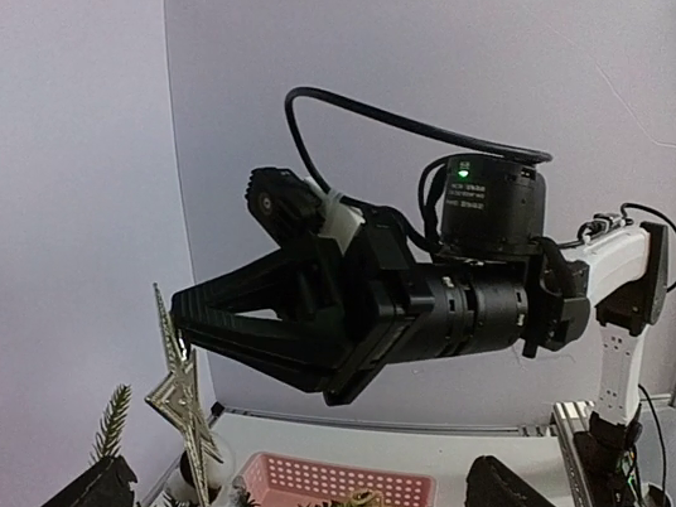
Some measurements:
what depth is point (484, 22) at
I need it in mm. 615
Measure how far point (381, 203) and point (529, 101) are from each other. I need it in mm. 312
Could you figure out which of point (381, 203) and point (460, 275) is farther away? point (381, 203)
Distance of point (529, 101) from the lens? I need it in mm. 639
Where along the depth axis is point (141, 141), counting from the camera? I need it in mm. 670
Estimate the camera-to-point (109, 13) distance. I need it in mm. 551
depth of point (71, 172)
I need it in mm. 512
